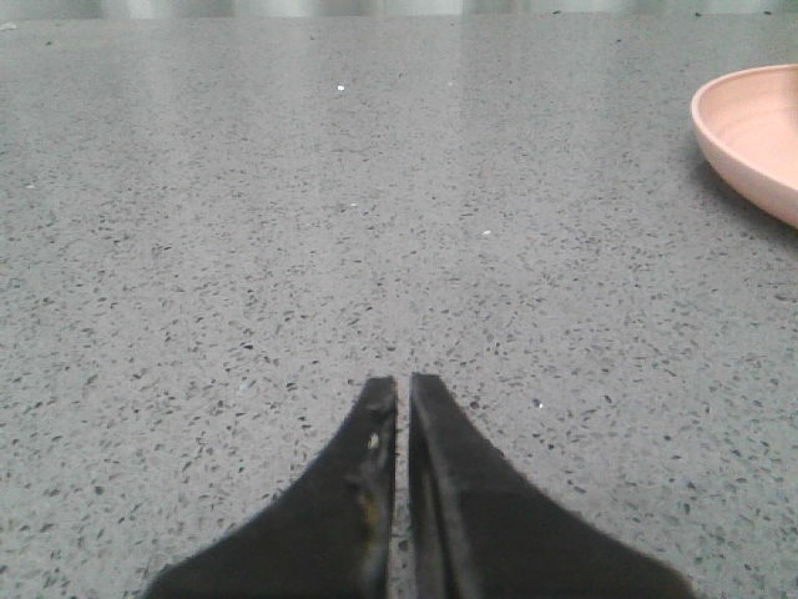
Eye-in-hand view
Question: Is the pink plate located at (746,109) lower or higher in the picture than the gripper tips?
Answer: higher

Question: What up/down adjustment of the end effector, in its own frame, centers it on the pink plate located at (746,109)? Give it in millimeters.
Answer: up: 39

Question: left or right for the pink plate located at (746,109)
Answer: right

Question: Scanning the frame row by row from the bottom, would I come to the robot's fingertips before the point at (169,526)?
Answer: no

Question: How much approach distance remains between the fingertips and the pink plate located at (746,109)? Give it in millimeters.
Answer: 237

